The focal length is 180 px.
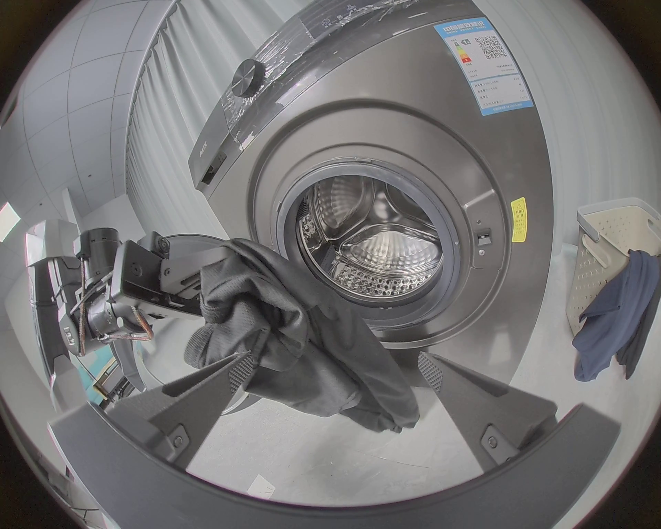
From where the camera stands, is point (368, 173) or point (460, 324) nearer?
point (368, 173)

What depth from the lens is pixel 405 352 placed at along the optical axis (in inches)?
14.35

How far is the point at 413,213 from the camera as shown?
0.472 m

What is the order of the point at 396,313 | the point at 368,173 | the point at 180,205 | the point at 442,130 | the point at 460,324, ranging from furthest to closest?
1. the point at 180,205
2. the point at 396,313
3. the point at 460,324
4. the point at 368,173
5. the point at 442,130

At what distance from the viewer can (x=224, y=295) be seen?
0.103 meters

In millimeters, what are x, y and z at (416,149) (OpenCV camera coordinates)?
(95, -128, 168)

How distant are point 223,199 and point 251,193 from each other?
0.302 ft

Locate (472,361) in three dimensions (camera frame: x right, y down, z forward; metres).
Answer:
(0.302, 0.206, 0.290)

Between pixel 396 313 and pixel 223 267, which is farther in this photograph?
pixel 396 313

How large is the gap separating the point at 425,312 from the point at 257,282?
0.926 ft

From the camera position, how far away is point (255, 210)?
13.19 inches

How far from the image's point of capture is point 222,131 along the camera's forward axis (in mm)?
233

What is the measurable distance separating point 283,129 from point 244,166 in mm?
105

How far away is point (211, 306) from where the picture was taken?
102 millimetres

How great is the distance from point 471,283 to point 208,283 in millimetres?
309

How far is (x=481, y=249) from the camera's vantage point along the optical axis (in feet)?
0.622

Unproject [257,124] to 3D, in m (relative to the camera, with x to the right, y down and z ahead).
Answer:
(-0.109, -0.208, 0.211)

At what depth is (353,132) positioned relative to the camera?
0.186 metres

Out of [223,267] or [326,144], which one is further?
[326,144]

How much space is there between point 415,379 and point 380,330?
22.7 cm

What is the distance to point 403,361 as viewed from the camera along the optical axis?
38.5 centimetres

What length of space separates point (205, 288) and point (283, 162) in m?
0.225

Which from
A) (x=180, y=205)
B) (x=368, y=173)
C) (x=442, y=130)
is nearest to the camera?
(x=442, y=130)
